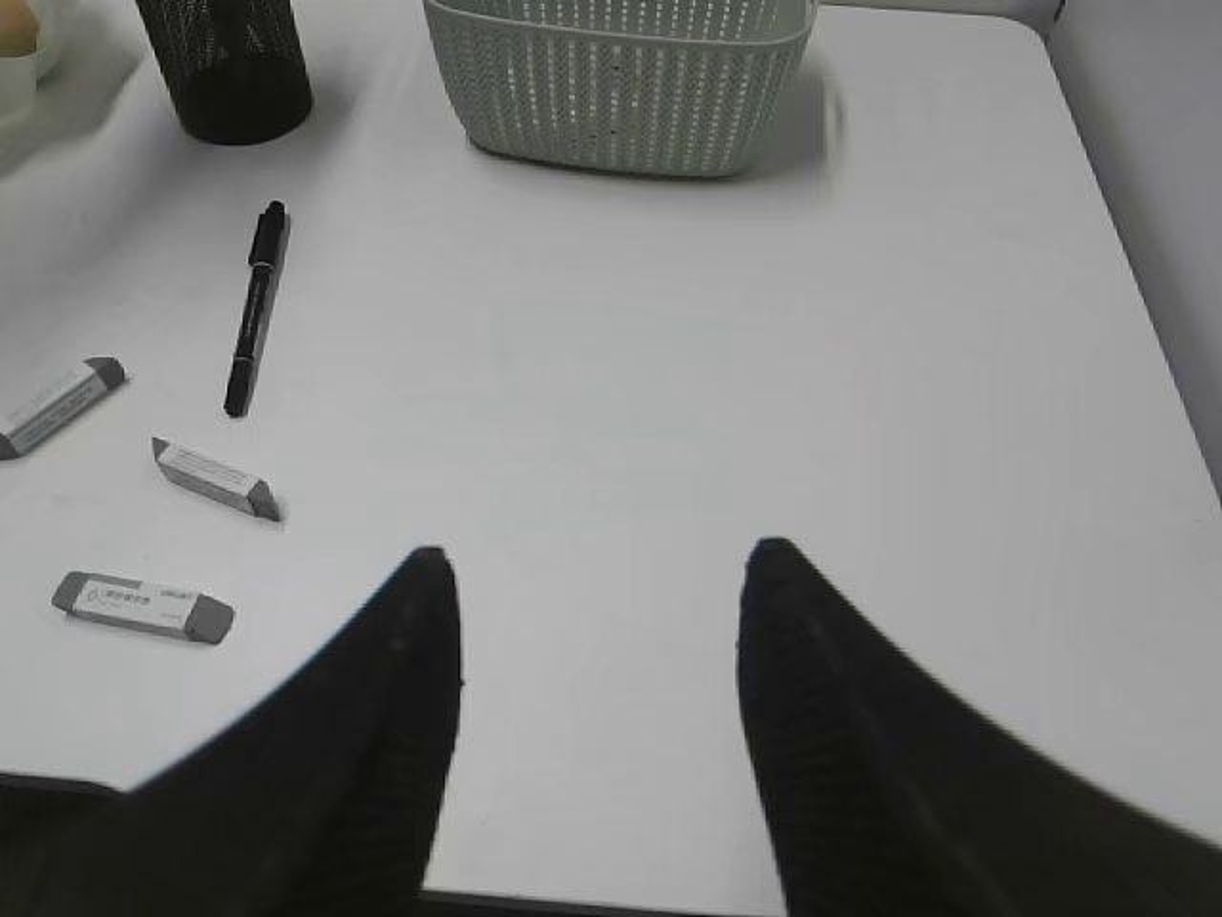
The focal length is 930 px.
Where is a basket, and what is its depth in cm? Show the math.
Position in the image: (655, 86)
Edges: (447, 88), (785, 88)
Span in pixels = 785 - 447 = 338 px
True span: about 17.5 cm
Distance from the camera = focal length * true span / span in pixels = 930 * 17.5 / 338 = 48.2 cm
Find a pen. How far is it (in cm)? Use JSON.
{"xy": [270, 234], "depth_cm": 47.4}
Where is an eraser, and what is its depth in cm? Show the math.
Position in the image: (188, 469)
Edges: (154, 456), (275, 504)
Span in pixels = sqrt((275 - 154)^2 + (504 - 456)^2) = 130 px
True span: about 5.6 cm
Distance from the camera = focal length * true span / span in pixels = 930 * 5.6 / 130 = 40.1 cm
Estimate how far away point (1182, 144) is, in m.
0.493
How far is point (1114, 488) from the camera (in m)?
0.405
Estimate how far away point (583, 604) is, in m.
0.363
